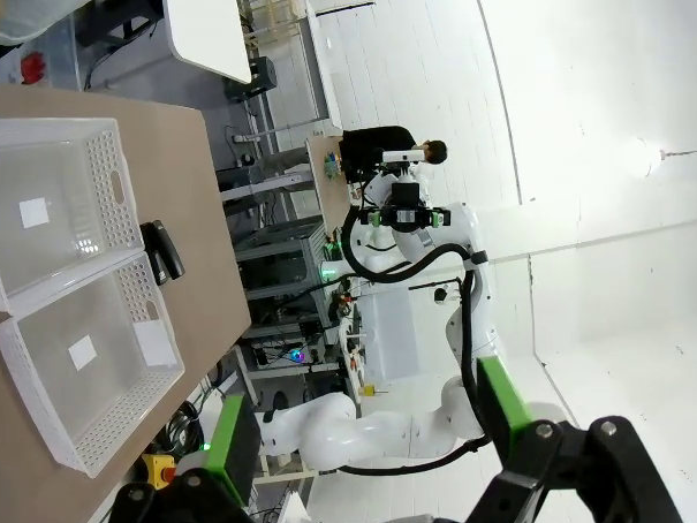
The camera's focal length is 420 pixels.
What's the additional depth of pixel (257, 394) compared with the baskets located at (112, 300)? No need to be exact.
~2.5 m
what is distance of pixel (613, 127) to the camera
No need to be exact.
~3.4 m
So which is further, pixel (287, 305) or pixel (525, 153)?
pixel (525, 153)
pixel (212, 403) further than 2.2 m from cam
no
